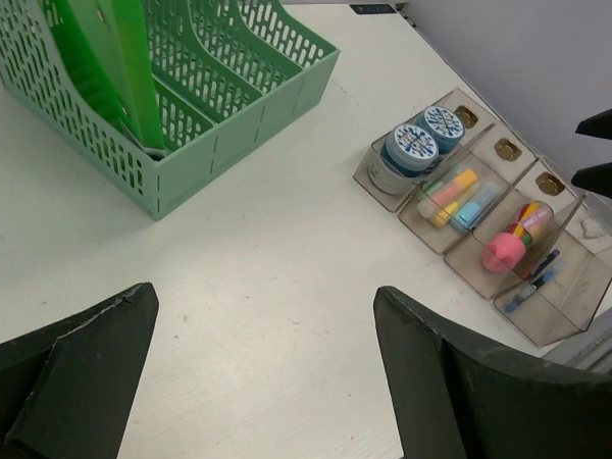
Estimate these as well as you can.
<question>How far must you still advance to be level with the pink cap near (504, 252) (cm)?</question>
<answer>Approx. 22.3 cm.</answer>
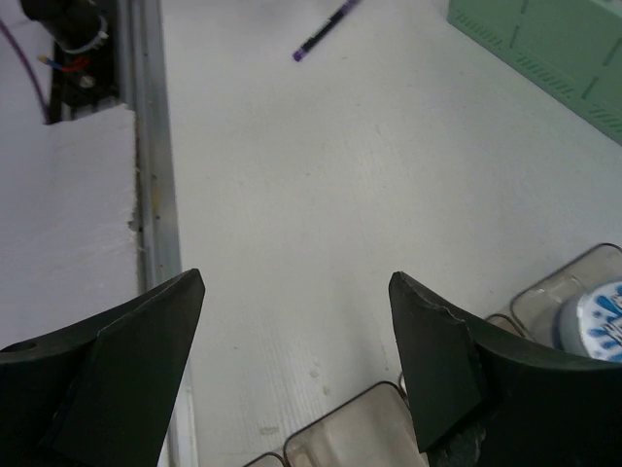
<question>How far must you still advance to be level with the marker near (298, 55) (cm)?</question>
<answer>Approx. 33.1 cm.</answer>
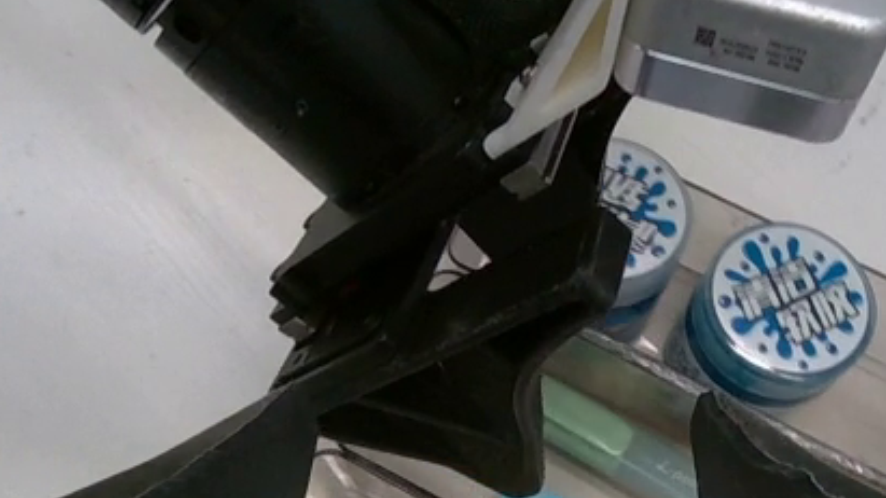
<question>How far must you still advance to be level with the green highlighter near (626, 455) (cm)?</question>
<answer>Approx. 8.8 cm.</answer>
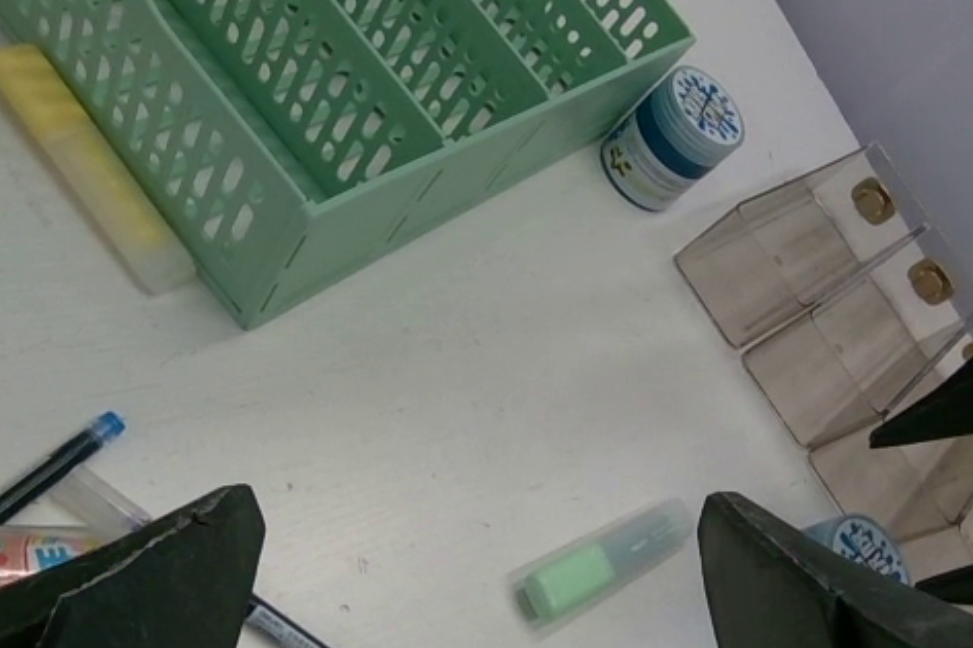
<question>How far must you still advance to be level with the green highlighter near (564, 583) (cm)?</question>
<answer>Approx. 9.5 cm.</answer>
